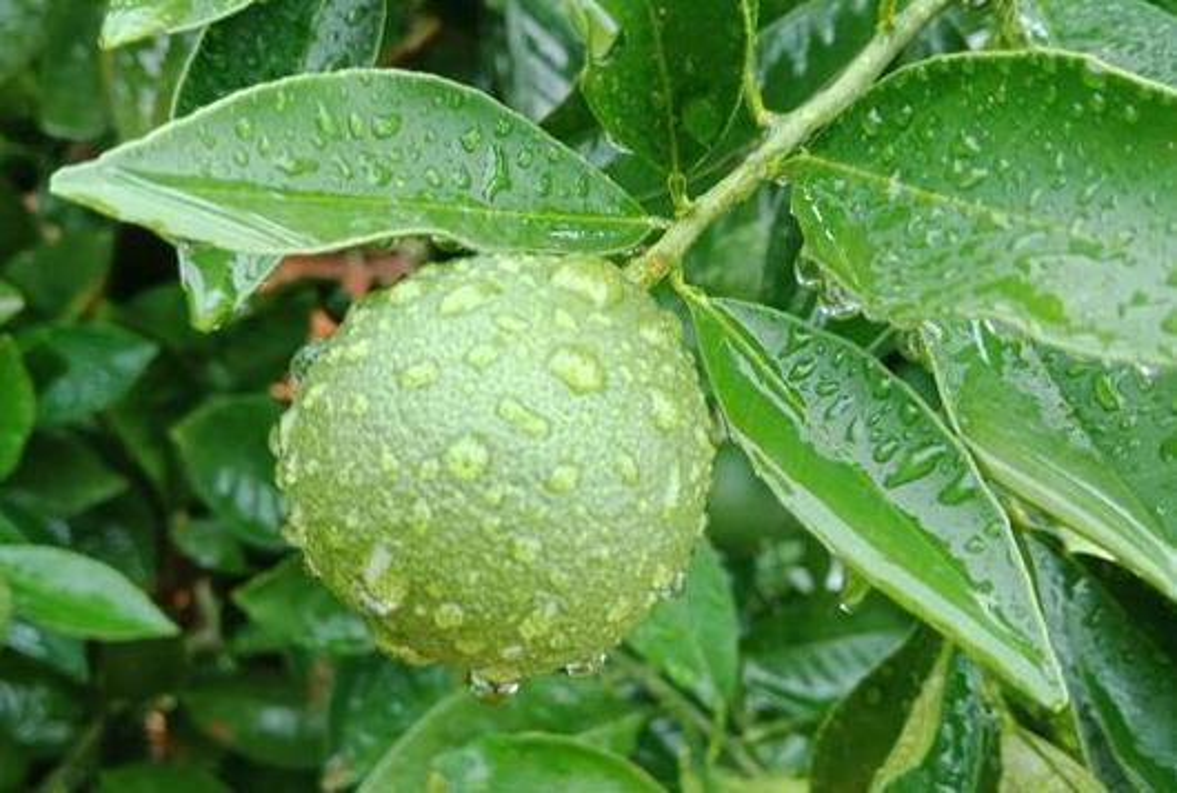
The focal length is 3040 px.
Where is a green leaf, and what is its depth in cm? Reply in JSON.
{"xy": [358, 172], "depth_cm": 37.0}
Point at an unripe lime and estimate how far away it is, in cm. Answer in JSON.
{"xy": [498, 460], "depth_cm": 34.5}
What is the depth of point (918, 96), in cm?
37.3
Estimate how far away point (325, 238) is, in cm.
35.4
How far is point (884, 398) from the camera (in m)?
0.370
